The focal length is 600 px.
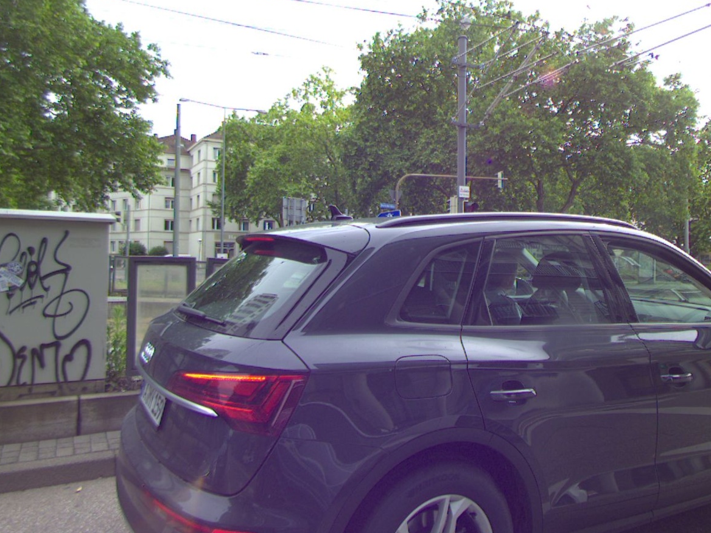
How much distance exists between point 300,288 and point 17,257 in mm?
2937

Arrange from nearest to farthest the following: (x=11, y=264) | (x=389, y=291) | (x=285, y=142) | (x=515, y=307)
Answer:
(x=389, y=291)
(x=515, y=307)
(x=11, y=264)
(x=285, y=142)

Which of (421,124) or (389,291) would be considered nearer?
(389,291)

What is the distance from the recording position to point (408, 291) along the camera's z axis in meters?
2.50

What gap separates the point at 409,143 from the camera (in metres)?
51.9

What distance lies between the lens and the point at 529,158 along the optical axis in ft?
139

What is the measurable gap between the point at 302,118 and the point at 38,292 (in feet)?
168

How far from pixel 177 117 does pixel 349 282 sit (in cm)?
3224

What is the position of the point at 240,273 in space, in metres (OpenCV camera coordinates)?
(-0.57, 0.03, 3.08)

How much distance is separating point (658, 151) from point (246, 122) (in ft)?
143

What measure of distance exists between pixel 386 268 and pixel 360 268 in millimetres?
108

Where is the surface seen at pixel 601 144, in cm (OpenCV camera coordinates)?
(1524, -727, 3573)

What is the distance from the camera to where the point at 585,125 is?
121ft

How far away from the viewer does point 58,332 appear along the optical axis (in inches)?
172

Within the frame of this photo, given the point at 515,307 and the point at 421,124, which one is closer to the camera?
the point at 515,307

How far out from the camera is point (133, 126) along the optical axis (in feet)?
104

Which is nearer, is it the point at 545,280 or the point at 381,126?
the point at 545,280

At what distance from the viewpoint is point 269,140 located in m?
64.3

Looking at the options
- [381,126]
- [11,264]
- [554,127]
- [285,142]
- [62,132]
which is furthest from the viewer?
[285,142]

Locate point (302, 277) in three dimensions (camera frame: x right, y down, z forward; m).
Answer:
(-0.19, 0.04, 2.23)

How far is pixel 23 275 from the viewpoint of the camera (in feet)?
14.0

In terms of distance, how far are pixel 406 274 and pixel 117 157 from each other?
3853 cm

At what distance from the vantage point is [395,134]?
48.3 m
